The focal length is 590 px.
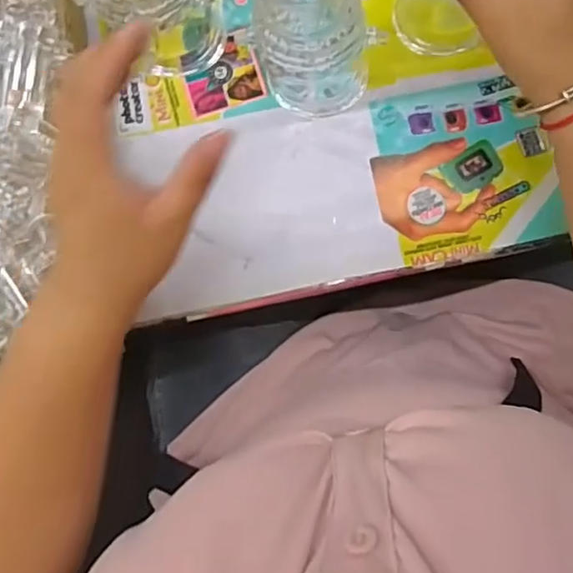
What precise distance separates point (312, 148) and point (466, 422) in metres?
0.229

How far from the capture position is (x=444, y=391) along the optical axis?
1.332 ft

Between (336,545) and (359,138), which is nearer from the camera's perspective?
(336,545)

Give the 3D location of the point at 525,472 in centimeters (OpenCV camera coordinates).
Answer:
(11.3, 8.3, 28.2)

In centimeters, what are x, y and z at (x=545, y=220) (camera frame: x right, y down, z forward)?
(19.8, -5.2, 42.2)

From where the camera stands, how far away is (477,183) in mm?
430

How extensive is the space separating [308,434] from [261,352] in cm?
19.7

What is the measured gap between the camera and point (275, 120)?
0.443 meters

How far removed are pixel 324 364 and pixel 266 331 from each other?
0.073 m

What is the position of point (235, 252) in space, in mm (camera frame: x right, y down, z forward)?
(-36, -31, 457)

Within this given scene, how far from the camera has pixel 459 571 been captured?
10.04 inches

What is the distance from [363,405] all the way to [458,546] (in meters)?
0.145

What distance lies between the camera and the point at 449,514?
275 mm

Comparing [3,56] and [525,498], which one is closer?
[525,498]

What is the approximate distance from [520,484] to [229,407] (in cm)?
28.2

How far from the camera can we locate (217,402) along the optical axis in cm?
53.2

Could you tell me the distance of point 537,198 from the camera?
42.2 centimetres

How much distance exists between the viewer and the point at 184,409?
56.1 cm

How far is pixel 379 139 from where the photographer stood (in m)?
0.436

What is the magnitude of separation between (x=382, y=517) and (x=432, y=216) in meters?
0.228
